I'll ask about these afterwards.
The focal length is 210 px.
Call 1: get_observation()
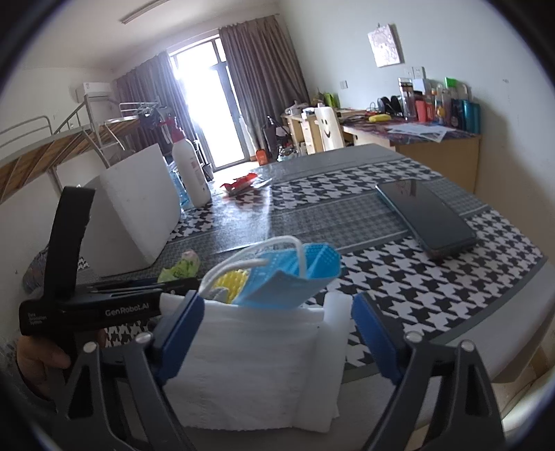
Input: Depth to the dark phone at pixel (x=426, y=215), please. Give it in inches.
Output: 8.2 in
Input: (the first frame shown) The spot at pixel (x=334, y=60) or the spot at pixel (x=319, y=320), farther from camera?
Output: The spot at pixel (x=334, y=60)
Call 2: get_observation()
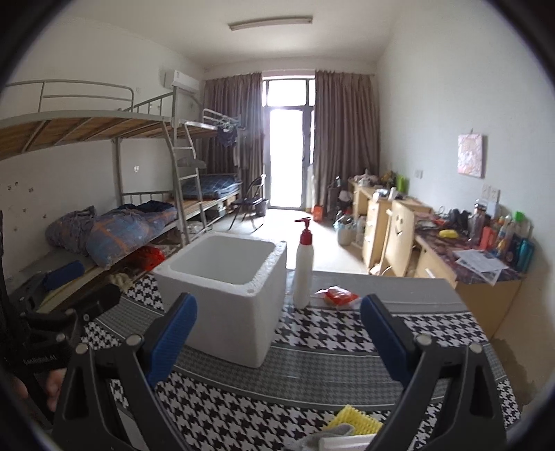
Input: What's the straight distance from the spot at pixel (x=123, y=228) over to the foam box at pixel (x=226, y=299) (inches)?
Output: 54.6 in
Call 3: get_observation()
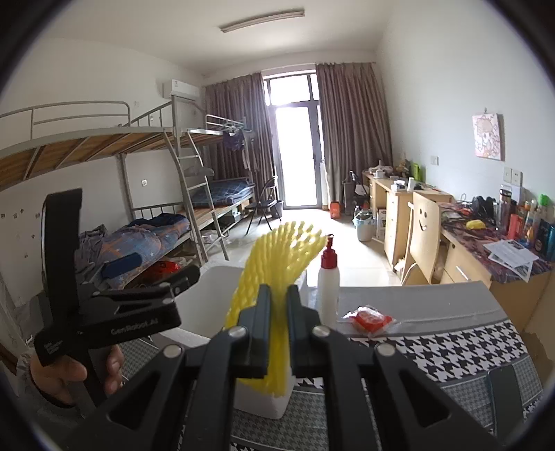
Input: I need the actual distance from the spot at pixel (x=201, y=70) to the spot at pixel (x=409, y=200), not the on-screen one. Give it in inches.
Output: 164.5 in
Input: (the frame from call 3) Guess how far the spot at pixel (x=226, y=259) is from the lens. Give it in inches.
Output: 91.2 in
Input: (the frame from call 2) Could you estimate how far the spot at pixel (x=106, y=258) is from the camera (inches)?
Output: 41.0 in
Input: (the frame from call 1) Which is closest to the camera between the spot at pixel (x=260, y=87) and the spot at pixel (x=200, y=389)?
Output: The spot at pixel (x=200, y=389)
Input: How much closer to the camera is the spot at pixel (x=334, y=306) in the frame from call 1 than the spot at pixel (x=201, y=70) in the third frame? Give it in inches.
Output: 111.3 in
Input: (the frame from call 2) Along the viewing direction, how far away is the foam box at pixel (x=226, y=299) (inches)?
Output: 10.0 in
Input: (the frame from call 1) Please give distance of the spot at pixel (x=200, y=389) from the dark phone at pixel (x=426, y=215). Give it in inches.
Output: 10.9 in
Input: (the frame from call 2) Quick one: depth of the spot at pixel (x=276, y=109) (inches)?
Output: 138.4 in
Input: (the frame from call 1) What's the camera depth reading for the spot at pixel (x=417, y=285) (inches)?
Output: 6.2 in
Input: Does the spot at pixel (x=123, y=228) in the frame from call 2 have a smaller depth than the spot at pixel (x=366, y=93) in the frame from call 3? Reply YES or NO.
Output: YES
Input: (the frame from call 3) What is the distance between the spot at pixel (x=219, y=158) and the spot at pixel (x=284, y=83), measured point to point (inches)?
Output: 75.7 in
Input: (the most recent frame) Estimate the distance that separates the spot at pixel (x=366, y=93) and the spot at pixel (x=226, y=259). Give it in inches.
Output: 135.5 in
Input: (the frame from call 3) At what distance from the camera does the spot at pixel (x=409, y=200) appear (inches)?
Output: 58.8 in
